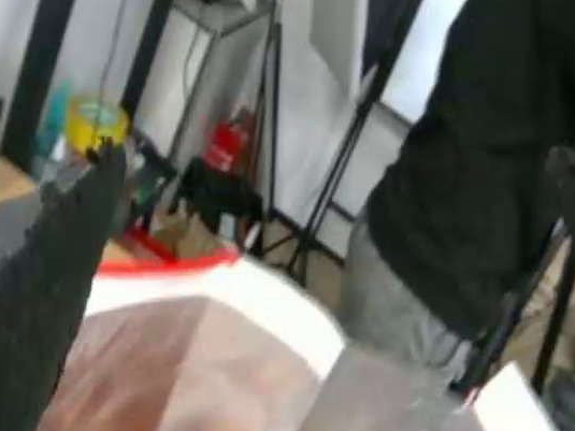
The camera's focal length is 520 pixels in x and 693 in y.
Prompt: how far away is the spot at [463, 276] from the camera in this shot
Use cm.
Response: about 90 centimeters

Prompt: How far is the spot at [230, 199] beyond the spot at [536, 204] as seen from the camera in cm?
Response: about 137 centimeters

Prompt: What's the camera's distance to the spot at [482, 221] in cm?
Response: about 86 centimeters

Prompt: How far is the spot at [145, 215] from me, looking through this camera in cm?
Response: about 127 centimeters

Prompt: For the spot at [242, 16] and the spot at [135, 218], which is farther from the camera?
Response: the spot at [242, 16]

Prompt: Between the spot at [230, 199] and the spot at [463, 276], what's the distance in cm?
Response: about 142 centimeters

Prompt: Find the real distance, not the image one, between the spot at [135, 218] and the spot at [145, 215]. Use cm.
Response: about 8 centimeters

